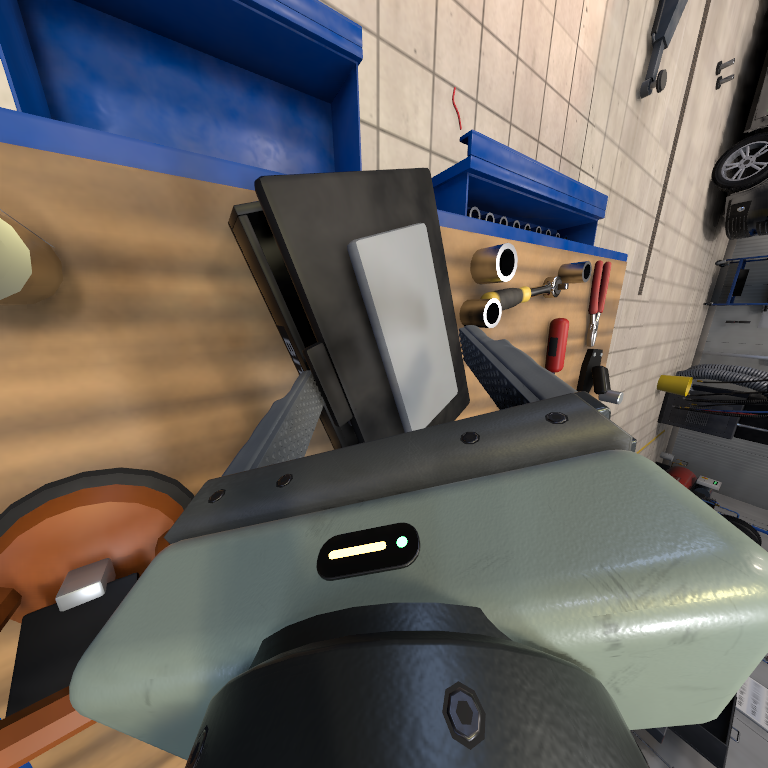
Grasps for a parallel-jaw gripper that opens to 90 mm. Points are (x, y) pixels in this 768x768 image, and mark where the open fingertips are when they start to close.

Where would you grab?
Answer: [[486, 238], [487, 291]]

